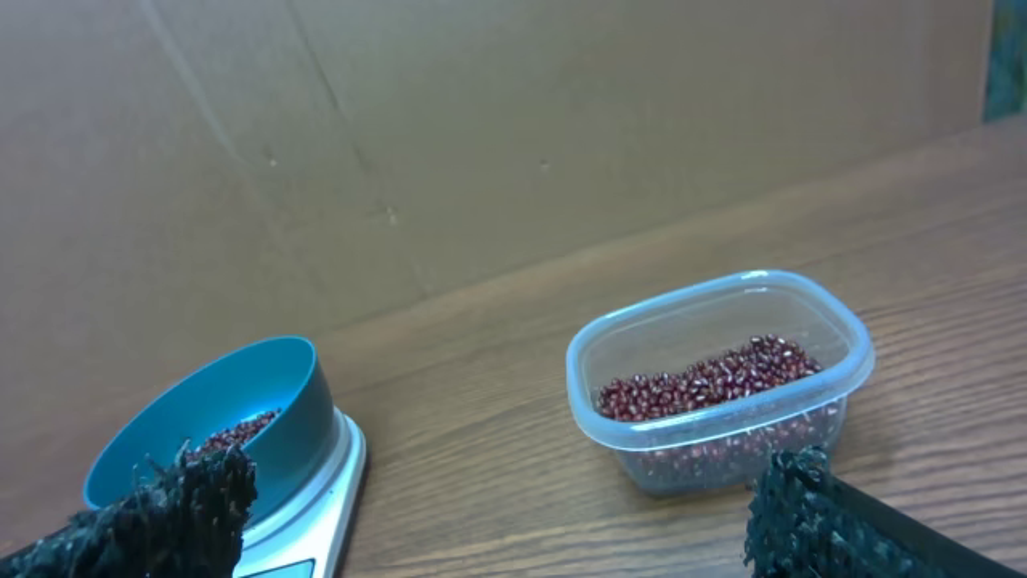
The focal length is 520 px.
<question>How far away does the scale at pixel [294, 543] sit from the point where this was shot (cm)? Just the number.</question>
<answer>34.5</answer>
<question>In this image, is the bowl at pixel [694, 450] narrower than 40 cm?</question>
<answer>yep</answer>
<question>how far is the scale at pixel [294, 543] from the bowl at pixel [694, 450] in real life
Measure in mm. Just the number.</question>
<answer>265</answer>
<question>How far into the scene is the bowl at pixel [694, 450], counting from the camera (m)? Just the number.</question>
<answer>0.276</answer>
